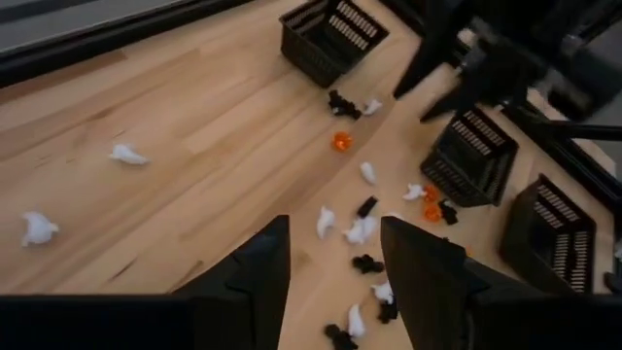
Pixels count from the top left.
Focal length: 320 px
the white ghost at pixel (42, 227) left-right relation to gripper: Left
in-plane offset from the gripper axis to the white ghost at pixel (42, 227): Left by 224 millimetres / down by 65 millimetres
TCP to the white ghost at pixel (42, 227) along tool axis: 120 millimetres
